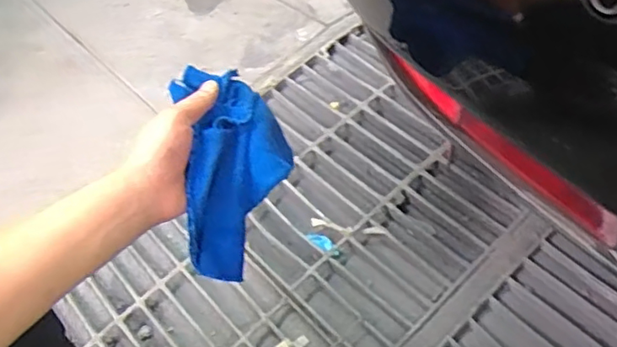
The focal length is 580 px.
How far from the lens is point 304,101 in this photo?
1.14 metres

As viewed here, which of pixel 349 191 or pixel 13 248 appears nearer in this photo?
pixel 13 248

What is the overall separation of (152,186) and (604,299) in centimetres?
66.7

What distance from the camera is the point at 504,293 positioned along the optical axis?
84.4 cm

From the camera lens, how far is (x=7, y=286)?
0.42 m

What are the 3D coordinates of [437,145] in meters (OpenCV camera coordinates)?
(0.224, -0.049, 1.012)

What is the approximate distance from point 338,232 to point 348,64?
0.38 meters

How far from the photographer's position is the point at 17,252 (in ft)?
1.37

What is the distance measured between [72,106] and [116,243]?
0.96 metres

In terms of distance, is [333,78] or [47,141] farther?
[47,141]

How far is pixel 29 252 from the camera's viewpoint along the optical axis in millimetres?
420

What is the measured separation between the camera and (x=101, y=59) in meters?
1.38

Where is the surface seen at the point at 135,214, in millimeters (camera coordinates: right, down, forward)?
(-137, 32, 460)

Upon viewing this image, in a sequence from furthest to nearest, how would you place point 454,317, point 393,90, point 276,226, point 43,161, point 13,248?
1. point 43,161
2. point 393,90
3. point 276,226
4. point 454,317
5. point 13,248

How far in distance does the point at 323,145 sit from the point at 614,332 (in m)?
0.55

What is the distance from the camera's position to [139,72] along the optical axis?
4.351ft

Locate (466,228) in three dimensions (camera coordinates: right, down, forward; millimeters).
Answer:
(251, 88, 927)

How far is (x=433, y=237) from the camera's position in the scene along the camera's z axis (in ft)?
3.05

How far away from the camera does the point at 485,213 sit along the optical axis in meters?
0.93

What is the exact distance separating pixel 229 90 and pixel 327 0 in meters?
0.84

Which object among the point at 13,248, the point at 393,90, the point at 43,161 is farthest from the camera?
the point at 43,161

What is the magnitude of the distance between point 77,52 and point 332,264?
88.3 centimetres
